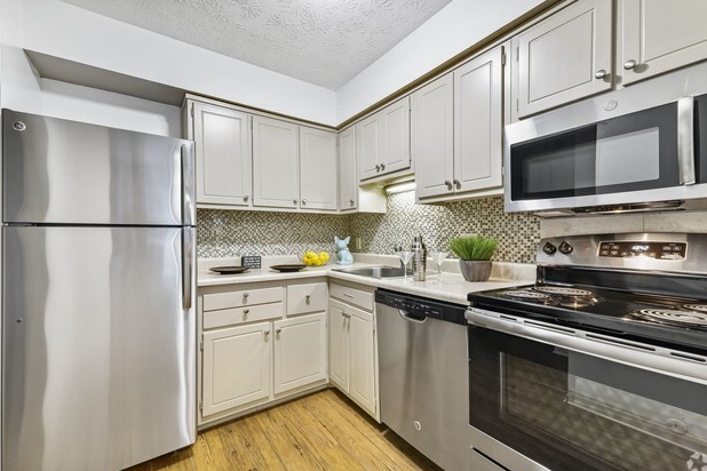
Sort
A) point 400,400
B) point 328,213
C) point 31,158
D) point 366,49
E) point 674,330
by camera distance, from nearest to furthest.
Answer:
point 674,330
point 31,158
point 400,400
point 366,49
point 328,213

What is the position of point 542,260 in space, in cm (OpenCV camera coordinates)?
(96, 12, 163)

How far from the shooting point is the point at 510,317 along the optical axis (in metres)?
1.22

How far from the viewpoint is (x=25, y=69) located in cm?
176

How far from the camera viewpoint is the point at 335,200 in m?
2.98

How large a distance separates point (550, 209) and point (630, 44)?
25.7 inches

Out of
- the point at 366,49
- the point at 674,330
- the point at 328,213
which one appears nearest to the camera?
the point at 674,330

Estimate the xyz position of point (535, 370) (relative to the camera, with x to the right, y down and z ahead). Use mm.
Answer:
(650, 484, 1148)

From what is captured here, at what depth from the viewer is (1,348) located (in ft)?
4.36

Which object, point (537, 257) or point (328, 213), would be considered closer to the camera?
point (537, 257)

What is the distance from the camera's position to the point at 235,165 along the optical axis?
243 centimetres

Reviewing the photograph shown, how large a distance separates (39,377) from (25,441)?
0.92 feet

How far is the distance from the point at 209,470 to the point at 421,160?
2.16m

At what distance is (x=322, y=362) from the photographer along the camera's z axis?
2452 mm

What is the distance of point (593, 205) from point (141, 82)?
2.69 m

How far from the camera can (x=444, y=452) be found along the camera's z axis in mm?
1521

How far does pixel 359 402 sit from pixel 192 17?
270 centimetres

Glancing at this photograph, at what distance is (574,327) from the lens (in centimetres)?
105

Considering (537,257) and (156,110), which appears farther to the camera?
(156,110)

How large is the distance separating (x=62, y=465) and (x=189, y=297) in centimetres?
91

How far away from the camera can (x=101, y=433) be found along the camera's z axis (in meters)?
1.53

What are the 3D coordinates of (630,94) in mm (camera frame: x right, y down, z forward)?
(1000, -510, 1171)

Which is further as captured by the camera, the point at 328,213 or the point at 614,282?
the point at 328,213
